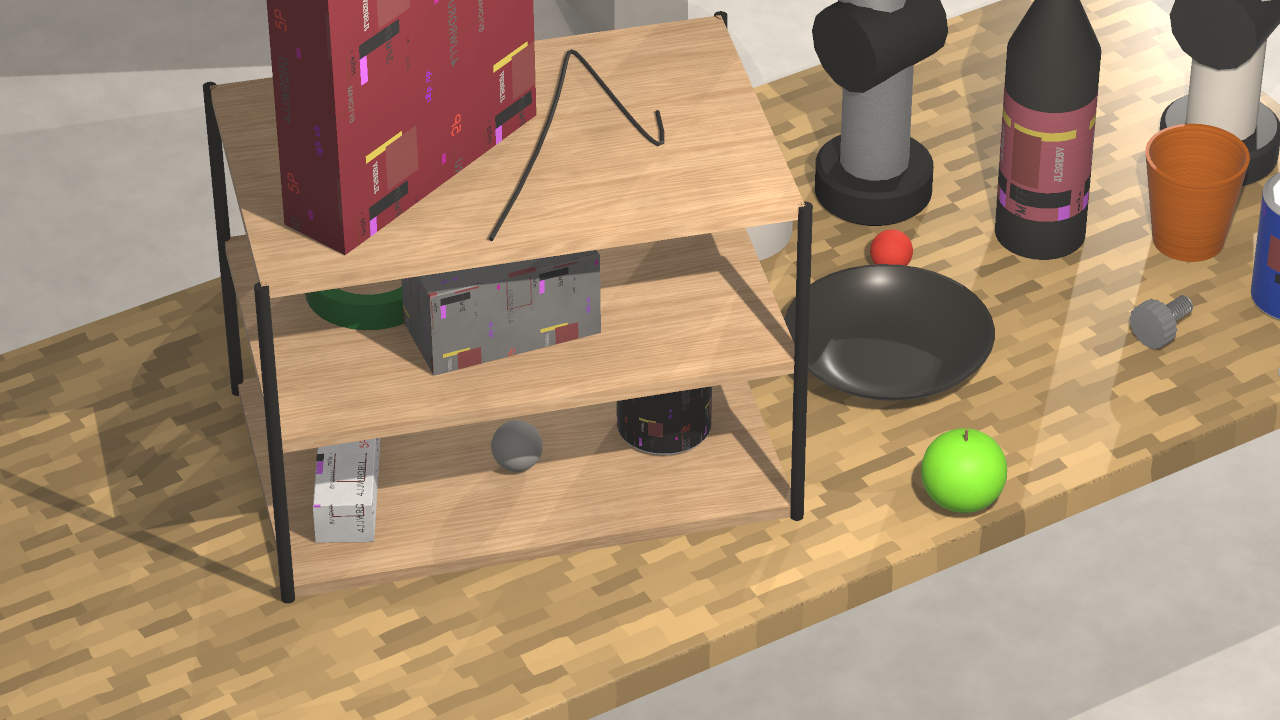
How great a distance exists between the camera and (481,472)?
2990mm

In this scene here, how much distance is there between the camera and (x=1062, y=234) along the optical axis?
319.7cm

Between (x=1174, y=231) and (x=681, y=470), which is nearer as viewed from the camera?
(x=681, y=470)

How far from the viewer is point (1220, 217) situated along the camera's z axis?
125.06 inches

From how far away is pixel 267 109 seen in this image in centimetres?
287.1

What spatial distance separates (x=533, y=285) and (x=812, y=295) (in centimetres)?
36.8

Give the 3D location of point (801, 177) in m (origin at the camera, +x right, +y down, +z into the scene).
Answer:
(0.138, -0.156, 3.300)

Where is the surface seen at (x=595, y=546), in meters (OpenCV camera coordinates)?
(-0.034, 0.142, 2.938)

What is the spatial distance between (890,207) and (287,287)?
69.4 centimetres

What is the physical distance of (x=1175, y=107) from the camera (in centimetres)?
331.7

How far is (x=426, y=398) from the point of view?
2.836 m

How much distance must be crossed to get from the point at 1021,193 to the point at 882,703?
707 millimetres

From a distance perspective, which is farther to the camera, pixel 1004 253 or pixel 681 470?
pixel 1004 253

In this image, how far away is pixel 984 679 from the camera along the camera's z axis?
3726 millimetres

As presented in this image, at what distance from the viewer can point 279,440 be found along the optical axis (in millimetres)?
2794

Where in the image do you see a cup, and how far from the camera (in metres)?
(1193, 188), 3.145 metres

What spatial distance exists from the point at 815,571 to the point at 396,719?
346mm
